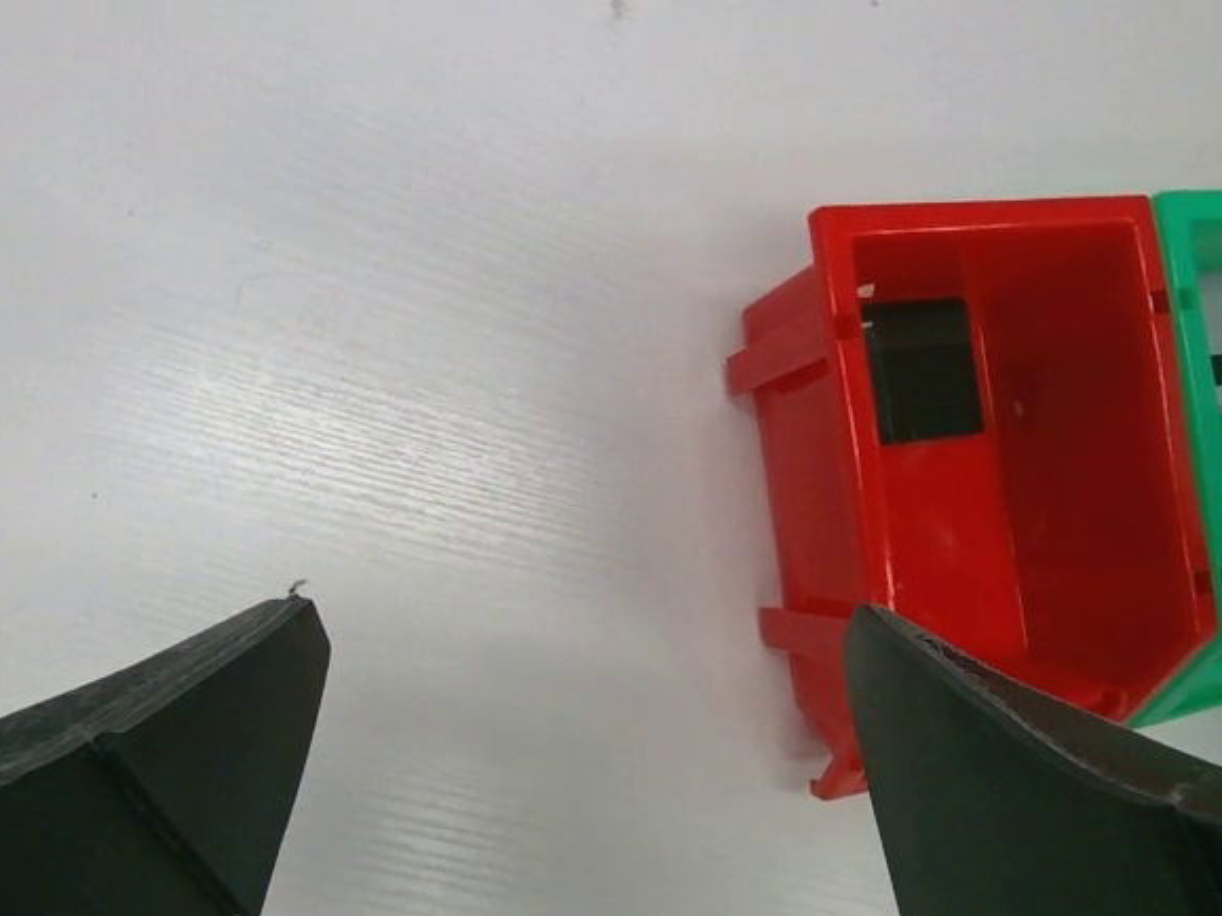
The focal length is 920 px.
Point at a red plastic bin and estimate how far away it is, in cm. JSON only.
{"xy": [980, 473], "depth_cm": 35.0}
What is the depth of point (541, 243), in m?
0.313
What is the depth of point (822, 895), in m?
0.327
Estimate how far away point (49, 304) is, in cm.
27.4
